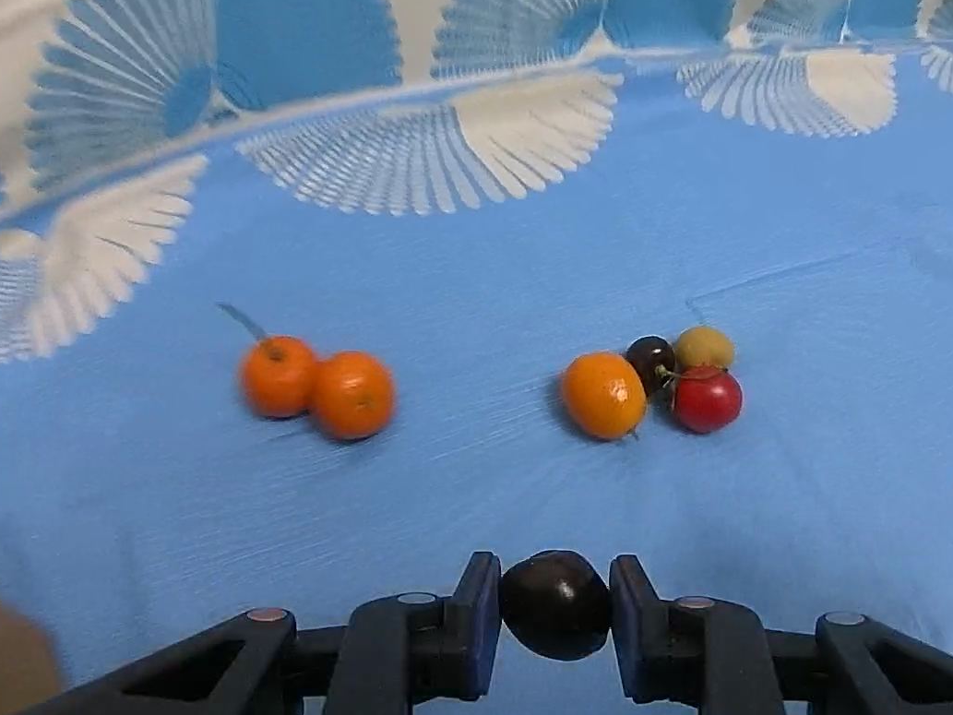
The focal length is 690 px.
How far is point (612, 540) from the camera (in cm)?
28.6
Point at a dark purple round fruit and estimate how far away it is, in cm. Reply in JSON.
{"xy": [554, 597], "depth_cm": 12.9}
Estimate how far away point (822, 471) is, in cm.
31.0
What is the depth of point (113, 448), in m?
0.29
